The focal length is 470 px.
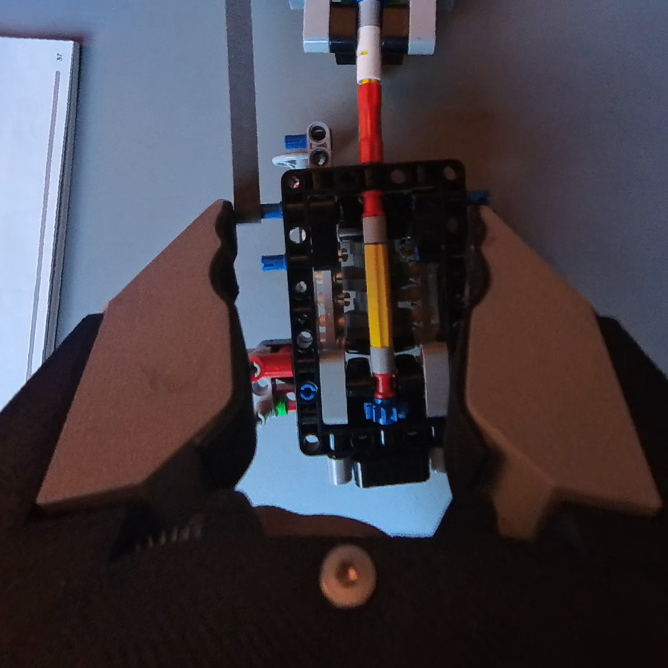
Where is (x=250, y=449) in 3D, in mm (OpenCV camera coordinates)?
(-14, 18, 83)

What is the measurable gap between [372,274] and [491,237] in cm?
4.2

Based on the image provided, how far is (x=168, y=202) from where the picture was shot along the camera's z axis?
0.201m

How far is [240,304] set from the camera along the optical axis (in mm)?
205

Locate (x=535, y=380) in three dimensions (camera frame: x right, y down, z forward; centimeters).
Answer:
(3.3, 0.7, 7.8)

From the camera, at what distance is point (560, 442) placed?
70mm

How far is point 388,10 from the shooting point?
127 millimetres

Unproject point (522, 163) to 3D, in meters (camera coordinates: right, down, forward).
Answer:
(0.074, -0.067, 0.172)

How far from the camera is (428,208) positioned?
13.6 centimetres

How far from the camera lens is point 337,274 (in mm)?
149

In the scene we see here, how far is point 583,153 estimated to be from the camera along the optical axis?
0.548 feet

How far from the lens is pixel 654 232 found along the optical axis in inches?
6.65

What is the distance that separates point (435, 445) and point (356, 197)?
3.19 inches

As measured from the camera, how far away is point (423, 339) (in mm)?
151
